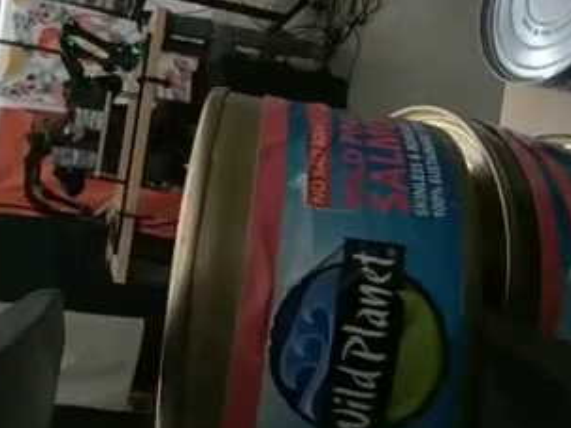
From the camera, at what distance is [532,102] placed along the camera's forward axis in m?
0.306

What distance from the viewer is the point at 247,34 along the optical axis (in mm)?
2810

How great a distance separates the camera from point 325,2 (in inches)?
116.73

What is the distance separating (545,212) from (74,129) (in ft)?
10.117

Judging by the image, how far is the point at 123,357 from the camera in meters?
5.104

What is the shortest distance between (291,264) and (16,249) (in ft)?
15.641

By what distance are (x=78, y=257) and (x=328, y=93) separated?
8.930 ft

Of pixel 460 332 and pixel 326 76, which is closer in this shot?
pixel 460 332

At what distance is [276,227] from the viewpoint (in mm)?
93

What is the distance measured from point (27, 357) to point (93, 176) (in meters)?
2.915

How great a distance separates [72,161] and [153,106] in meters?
0.508

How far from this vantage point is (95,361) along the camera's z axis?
16.573ft

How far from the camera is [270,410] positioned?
9.2 centimetres

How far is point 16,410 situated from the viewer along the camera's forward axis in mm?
78

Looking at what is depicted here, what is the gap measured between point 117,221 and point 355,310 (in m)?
2.743

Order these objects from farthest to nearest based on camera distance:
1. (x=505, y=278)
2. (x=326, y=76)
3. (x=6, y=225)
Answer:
1. (x=6, y=225)
2. (x=326, y=76)
3. (x=505, y=278)

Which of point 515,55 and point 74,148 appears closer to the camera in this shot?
point 515,55

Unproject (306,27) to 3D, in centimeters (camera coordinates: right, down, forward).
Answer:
(9.2, -92.6, 307.0)

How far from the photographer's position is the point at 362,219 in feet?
0.316

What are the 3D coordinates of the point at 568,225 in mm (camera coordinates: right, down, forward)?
(54, 2, 130)

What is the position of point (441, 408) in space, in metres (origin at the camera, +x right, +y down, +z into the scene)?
(0.022, 0.029, 0.095)

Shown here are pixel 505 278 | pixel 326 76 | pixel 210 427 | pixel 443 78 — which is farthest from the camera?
pixel 326 76

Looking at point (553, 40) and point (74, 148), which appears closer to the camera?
point (553, 40)
